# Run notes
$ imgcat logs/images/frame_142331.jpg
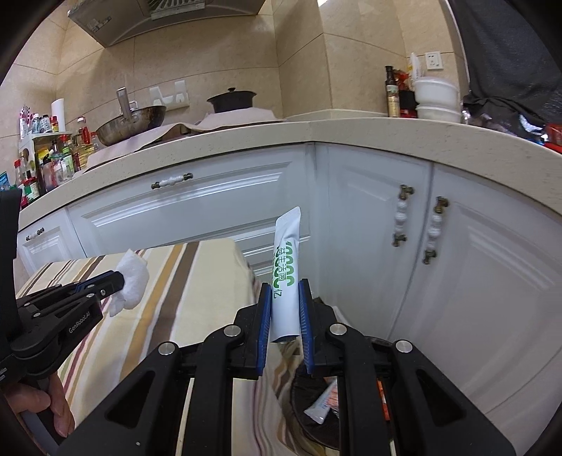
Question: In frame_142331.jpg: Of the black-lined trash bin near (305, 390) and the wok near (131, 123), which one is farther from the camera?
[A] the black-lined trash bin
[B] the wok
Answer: [B] the wok

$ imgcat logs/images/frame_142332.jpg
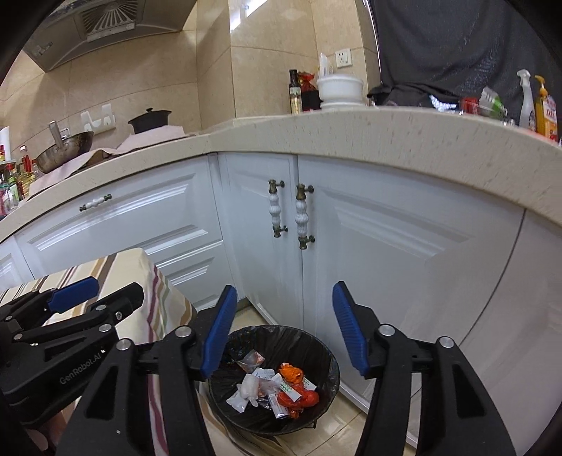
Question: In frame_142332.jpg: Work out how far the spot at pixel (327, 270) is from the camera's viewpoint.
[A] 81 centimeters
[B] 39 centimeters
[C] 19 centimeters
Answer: [B] 39 centimeters

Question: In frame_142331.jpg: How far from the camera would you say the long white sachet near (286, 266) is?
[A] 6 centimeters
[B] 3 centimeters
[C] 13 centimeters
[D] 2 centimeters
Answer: [C] 13 centimeters

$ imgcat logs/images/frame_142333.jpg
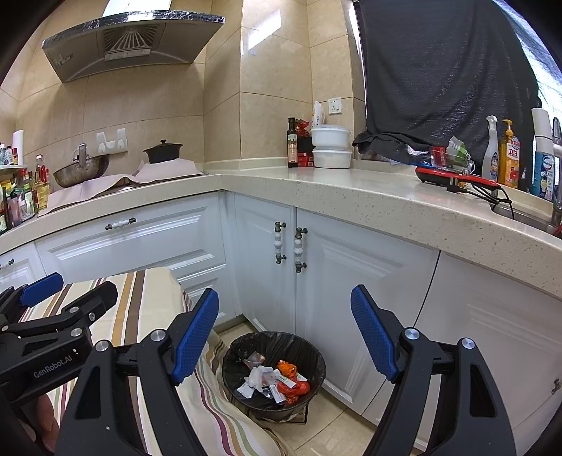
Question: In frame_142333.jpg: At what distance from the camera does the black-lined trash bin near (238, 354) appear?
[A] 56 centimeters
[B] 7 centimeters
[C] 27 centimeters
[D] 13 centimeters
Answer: [A] 56 centimeters

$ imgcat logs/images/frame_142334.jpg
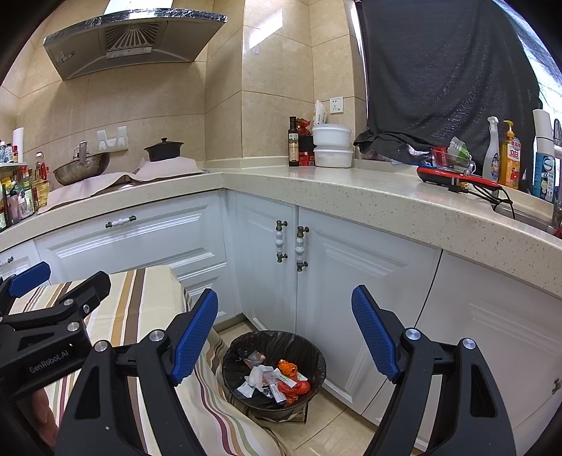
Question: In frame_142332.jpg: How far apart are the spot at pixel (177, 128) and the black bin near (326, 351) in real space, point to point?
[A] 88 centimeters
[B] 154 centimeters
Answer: [A] 88 centimeters

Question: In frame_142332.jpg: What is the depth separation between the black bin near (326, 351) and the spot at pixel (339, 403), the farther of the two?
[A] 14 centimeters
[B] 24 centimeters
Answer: [A] 14 centimeters

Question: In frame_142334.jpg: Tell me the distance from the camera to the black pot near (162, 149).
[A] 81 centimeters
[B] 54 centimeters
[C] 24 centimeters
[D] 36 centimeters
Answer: [A] 81 centimeters

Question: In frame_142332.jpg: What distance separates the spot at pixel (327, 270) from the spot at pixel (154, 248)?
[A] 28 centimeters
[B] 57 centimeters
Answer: [B] 57 centimeters

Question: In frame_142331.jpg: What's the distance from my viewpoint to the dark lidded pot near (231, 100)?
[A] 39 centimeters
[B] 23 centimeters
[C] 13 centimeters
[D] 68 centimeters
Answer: [D] 68 centimeters

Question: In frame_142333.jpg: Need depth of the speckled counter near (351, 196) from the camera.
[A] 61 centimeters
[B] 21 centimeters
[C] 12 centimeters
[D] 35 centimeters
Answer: [D] 35 centimeters

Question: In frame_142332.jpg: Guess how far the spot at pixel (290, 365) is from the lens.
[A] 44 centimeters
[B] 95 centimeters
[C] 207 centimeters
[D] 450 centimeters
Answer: [A] 44 centimeters

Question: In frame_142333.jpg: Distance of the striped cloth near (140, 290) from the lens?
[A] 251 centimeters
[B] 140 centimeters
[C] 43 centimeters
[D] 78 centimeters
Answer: [C] 43 centimeters

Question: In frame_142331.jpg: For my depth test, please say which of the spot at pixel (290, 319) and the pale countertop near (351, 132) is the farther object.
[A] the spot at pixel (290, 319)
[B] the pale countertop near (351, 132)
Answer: [B] the pale countertop near (351, 132)

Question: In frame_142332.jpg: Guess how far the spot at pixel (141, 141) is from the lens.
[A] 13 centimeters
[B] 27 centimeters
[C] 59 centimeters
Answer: [C] 59 centimeters

